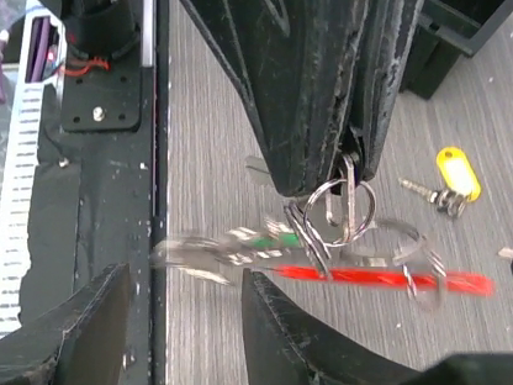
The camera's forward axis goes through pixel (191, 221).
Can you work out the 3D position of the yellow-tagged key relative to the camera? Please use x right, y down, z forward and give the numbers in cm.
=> [21.4, -4.5, 39.0]
